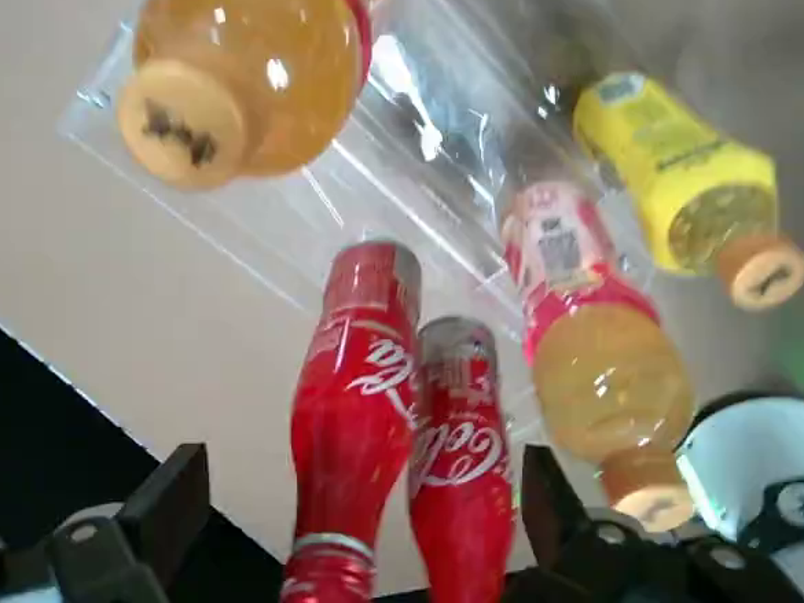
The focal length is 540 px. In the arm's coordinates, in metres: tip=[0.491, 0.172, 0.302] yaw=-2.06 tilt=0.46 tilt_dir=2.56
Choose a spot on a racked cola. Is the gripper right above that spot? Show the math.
Racked cola: pixel (356, 425)
Where the gripper would land: (411, 125)
Error right in the image ≈ -0.010 m
Error up in the image ≈ -0.027 m
Image right, in the arm's axes = (cos(yaw), sin(yaw)) = (cos(-2.06), sin(-2.06)) = (-0.470, -0.883)
Image up, in the arm's axes = (-sin(yaw), cos(yaw)) = (0.883, -0.470)
Move = error right × image right + error up × image up = -0.010 × (-0.470, -0.883) + (-0.027) × (0.883, -0.470) = (-0.019, 0.022) m
Goal = tip + move = (0.491, 0.172) + (-0.019, 0.022) = (0.472, 0.194) m
Length of the move = √((-0.019)² + 0.022²) = 0.029 m
Lined up (within 0.02 m)? 0.029 ≥ 0.02, so no
